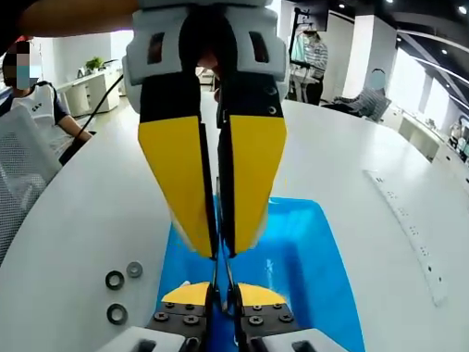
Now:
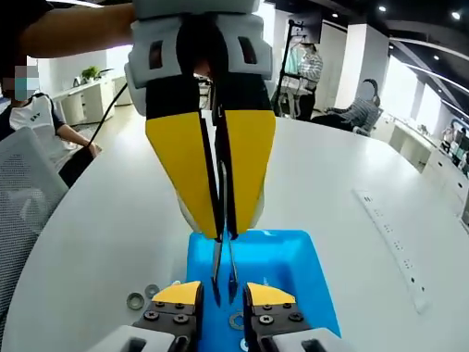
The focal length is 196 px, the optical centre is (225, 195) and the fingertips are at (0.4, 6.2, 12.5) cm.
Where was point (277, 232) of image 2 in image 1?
[286, 200]
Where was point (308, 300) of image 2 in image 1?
[319, 284]
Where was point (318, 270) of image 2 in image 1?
[332, 246]
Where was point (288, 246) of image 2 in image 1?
[297, 218]
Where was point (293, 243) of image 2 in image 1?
[303, 214]
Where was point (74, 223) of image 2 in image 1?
[64, 204]
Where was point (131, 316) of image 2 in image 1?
[111, 295]
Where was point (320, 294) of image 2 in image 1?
[334, 274]
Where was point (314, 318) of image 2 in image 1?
[325, 303]
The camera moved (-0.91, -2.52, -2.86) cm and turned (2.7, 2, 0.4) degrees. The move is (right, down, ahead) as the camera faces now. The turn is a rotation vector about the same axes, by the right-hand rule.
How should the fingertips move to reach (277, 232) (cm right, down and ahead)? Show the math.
Match in image 1: (286, 200)
Lens distortion: small
With the camera's turn undone = (286, 200) rotated by (-2.7, -2, -0.4) degrees = (279, 209)
Parallax in y = 209 - 232 = -23 px
Pixels from centre = 209 - 195 = 14 px
Depth = (focal length * move down - pixels from centre * move ahead) / parallax = (196 * (-2.52) - 14 * (-2.86)) / (-23) = (-493.92 - (-40.04)) / (-23) = -453.88 / (-23) = 19.7 cm
Right of the camera ~ 5.4 cm
Down from the camera ~ 3.8 cm
From the fingertips = (right, down, depth) - fingertips = (5.4, 3.8, 19.7) - (0.4, 6.2, 12.5) = (5.0, -2.4, 7.2) cm
Would the fingertips close on that exact spot? no
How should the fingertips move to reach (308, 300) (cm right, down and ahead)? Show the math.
Match in image 1: (319, 284)
Lens distortion: too large to triangulate
Depth ~ 15.6 cm
Right of the camera ~ 7.9 cm
Down from the camera ~ 10.0 cm
From the fingertips = (right, down, depth) - fingertips = (7.9, 10.0, 15.6) - (0.4, 6.2, 12.5) = (7.5, 3.8, 3.1) cm
Would the fingertips close on that exact spot? no
